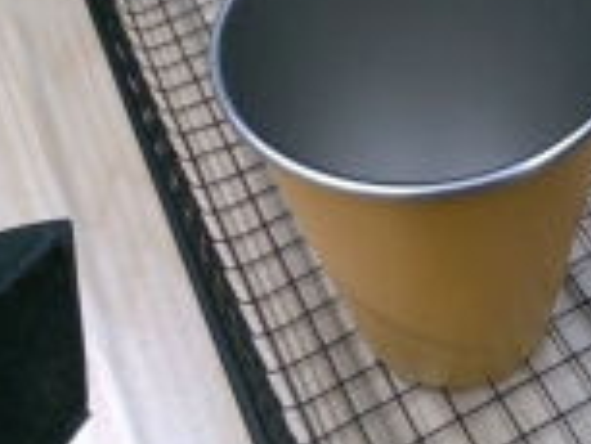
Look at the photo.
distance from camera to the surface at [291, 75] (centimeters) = 20.1
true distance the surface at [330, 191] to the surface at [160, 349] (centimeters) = 13.7
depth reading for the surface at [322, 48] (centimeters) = 20.8
